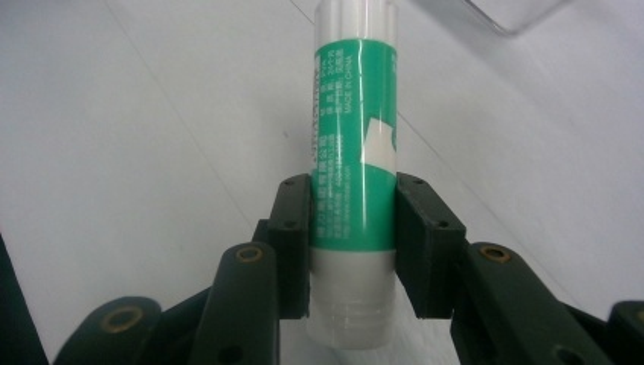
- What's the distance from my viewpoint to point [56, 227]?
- 17 centimetres.
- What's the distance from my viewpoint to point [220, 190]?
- 16 centimetres.
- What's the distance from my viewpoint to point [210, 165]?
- 17 centimetres.
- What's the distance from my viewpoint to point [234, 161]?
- 17 centimetres.
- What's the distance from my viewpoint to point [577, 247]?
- 14 centimetres.
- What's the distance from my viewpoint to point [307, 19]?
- 19 centimetres.
